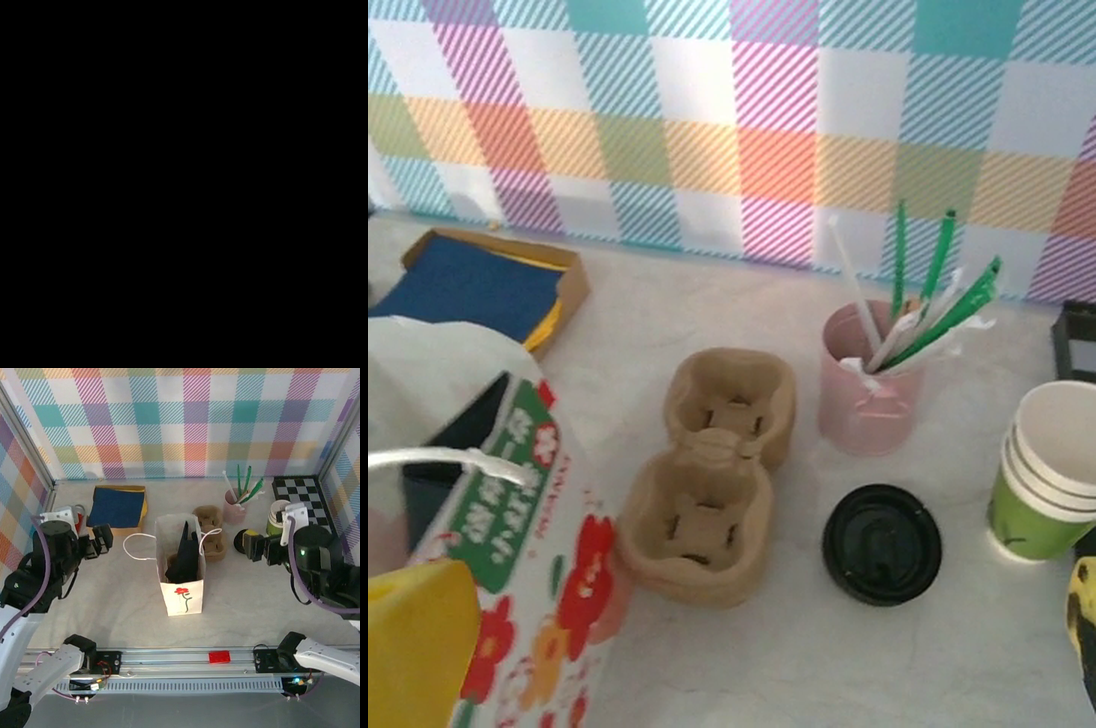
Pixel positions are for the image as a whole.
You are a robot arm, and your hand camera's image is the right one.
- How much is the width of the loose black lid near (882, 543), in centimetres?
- 8.9 centimeters
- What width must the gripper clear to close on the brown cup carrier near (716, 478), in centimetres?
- 9.8 centimeters
